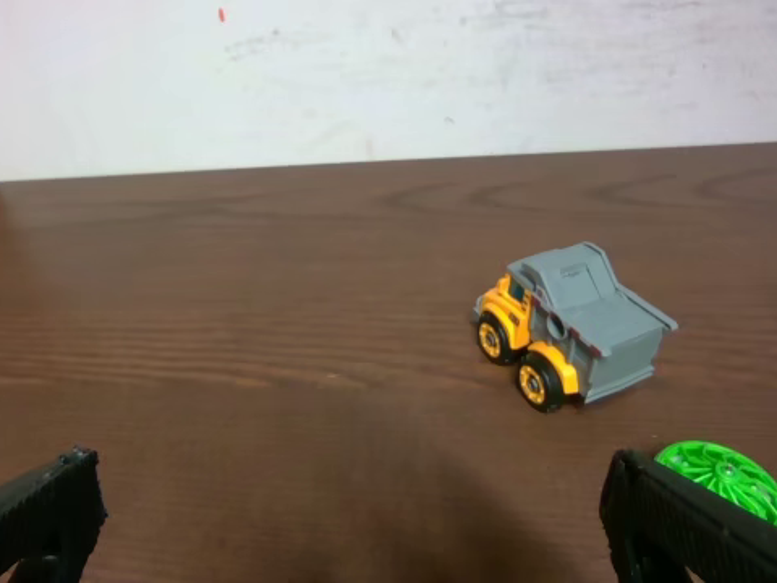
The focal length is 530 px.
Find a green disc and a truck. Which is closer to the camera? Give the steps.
Green disc: at (716, 467), depth ≈ 23.2 cm
Truck: at (568, 326), depth ≈ 26.6 cm
Compare the depths: 23.2 < 26.6
Closer: green disc
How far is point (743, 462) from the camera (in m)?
0.233
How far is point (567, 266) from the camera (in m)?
0.282
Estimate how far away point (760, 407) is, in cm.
28.6
